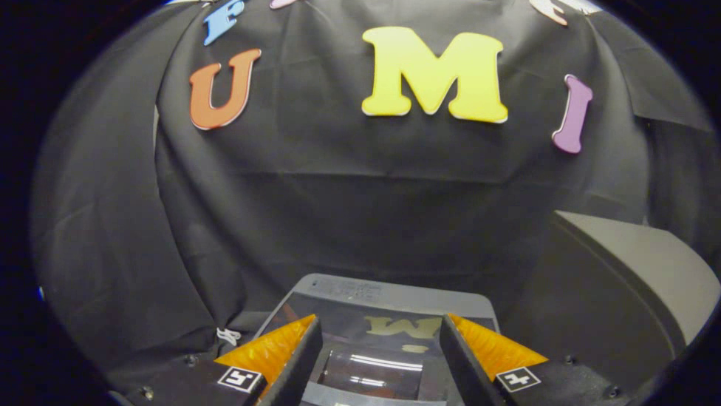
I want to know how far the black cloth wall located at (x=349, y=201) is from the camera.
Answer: 0.662 meters
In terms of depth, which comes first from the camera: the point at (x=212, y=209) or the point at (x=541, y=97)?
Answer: the point at (x=541, y=97)
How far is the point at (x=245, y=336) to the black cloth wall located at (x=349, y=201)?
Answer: 0.973 meters
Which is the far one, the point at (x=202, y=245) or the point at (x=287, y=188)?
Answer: the point at (x=202, y=245)
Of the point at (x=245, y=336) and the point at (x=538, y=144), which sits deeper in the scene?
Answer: the point at (x=245, y=336)
